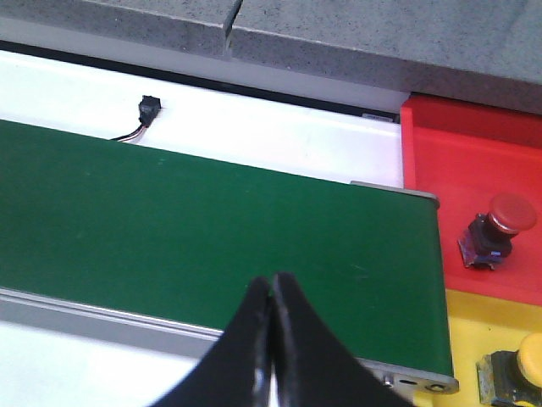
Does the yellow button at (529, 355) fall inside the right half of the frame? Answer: yes
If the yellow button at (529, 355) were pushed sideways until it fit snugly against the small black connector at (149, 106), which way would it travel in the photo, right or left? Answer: left
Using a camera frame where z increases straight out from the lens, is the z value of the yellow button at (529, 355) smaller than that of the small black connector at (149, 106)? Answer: yes
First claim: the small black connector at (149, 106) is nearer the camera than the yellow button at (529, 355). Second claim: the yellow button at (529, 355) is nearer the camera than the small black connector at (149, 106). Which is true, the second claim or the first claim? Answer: the second claim
